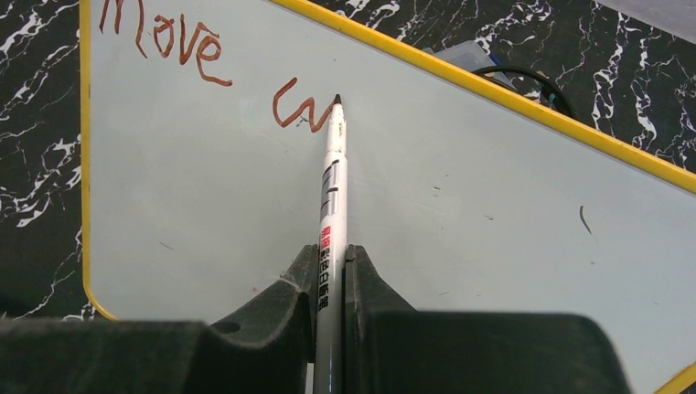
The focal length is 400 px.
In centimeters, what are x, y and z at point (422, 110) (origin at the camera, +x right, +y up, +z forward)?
(3.2, 3.7, 17.0)

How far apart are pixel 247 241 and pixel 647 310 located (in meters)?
0.20

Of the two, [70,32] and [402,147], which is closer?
[402,147]

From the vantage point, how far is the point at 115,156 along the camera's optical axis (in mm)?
245

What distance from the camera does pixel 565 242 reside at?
0.17 m

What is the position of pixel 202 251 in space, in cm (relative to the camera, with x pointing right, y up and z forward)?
(-9.2, -3.5, 25.2)

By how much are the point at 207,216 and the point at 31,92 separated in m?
0.34

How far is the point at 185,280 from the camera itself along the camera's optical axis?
0.27 meters

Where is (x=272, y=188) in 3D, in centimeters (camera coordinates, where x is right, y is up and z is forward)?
(-4.1, 0.4, 21.6)

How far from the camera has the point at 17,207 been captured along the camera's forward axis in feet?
1.23

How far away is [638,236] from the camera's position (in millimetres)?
160

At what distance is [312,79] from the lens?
18.1cm

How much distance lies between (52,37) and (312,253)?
505 millimetres

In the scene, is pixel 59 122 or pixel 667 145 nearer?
pixel 59 122

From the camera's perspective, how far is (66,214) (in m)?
0.38

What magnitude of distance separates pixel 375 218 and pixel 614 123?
41.5cm

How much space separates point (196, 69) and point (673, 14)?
0.64 m

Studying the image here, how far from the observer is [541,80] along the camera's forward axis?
1.374ft

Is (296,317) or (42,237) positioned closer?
(296,317)

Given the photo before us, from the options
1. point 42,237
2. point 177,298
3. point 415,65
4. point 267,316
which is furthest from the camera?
point 42,237

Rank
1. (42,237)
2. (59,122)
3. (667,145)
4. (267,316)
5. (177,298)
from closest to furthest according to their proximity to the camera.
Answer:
(267,316) < (177,298) < (42,237) < (59,122) < (667,145)

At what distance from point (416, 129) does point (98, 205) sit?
223 millimetres

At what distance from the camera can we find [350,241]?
0.21 m
